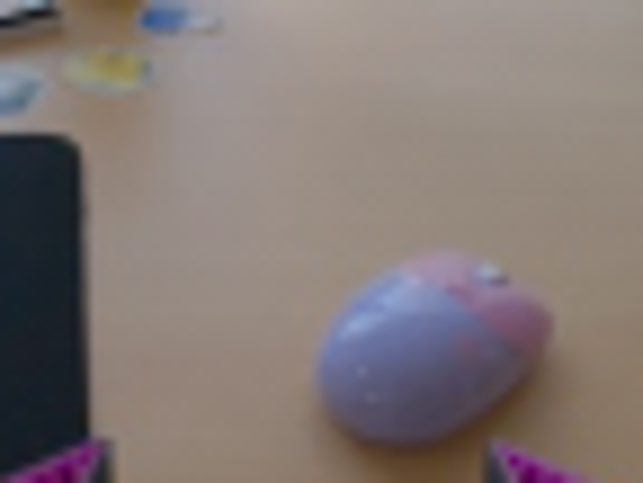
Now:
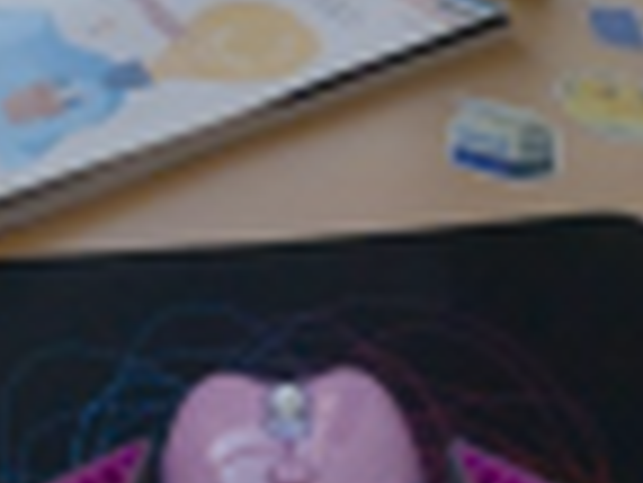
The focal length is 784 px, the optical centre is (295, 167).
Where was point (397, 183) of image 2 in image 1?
out of view
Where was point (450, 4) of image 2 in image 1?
[19, 0]
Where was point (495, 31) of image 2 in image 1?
[46, 19]
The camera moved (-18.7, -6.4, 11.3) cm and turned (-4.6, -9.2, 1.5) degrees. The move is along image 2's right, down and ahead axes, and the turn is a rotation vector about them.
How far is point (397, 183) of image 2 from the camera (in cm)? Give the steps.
In image 1: out of view, so can't triangulate
Depth by eye ~ 30.6 cm
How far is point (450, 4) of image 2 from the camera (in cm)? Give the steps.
In image 1: (19, 0)
Lens distortion: too large to triangulate
Depth by eye ~ 39.8 cm
